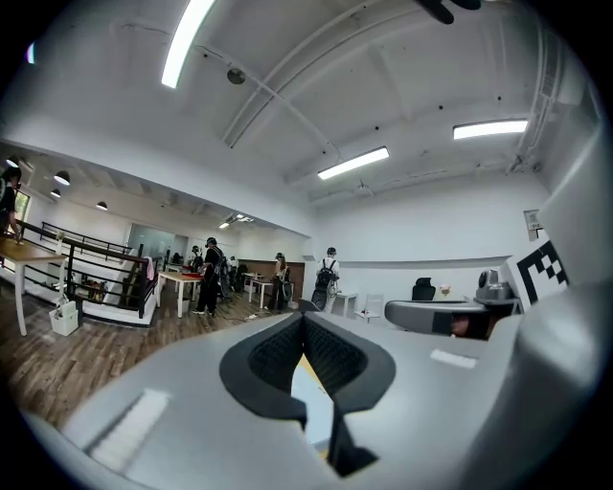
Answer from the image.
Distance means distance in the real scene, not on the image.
range the spot at 362,151 to the spot at 313,267: 327 centimeters
the spot at 293,266 depth (from camera): 509 centimeters
depth to the spot at 287,279: 427 centimeters
the spot at 331,243 depth (from camera): 404 centimeters
camera range to the spot at 313,267: 428 centimeters
which nearer the spot at 206,179 vs the spot at 350,277: the spot at 206,179
lens-to-spot at 362,151 distance: 257 centimeters
the spot at 293,266–the spot at 331,243 distance: 177 centimeters
